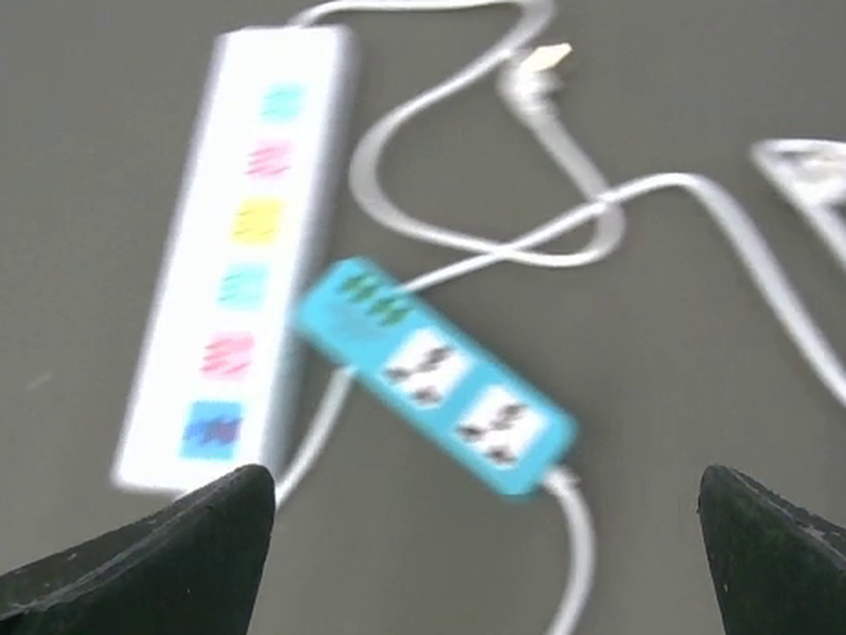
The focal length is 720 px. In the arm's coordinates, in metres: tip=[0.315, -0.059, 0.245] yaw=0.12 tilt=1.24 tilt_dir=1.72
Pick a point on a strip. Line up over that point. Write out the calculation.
Strip: pixel (243, 232)
Spot straight below the gripper: (526, 587)
Error right in the picture ≈ -0.162 m
Error up in the picture ≈ 0.196 m
Picture right, in the arm's axes = (cos(yaw), sin(yaw)) = (cos(0.12), sin(0.12)) = (0.993, 0.120)
Picture up, in the arm's axes = (-sin(yaw), cos(yaw)) = (-0.120, 0.993)
Move = error right × picture right + error up × picture up = -0.162 × (0.993, 0.120) + 0.196 × (-0.120, 0.993) = (-0.184, 0.175) m
Target = tip + move = (0.315, -0.059) + (-0.184, 0.175) = (0.131, 0.116) m
Length of the move = √((-0.184)² + 0.175²) = 0.254 m
Lined up before the move (within 0.02 m)? 0.254 ≥ 0.02, so no
